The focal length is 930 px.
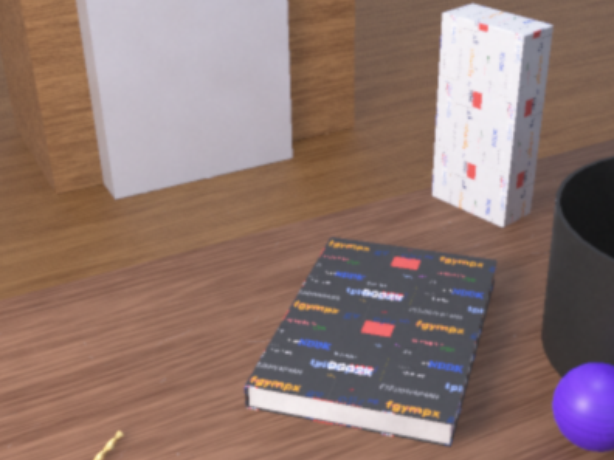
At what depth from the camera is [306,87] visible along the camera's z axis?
7.991 feet

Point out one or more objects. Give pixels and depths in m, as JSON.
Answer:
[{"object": "book", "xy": [379, 341], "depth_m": 0.675}, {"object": "ball", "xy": [599, 408], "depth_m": 0.568}]

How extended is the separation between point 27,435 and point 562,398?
1.160ft

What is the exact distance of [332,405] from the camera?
0.622m

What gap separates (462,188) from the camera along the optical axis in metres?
0.877

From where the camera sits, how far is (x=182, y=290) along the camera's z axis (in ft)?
2.545

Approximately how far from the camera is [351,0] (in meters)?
2.384

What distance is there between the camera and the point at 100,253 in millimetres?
2012

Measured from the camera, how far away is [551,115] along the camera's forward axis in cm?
261.5

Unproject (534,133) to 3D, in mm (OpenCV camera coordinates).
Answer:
(202, -85, 831)

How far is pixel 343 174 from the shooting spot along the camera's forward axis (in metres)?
2.320

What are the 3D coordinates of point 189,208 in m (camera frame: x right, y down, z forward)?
(-0.273, -0.050, 2.181)
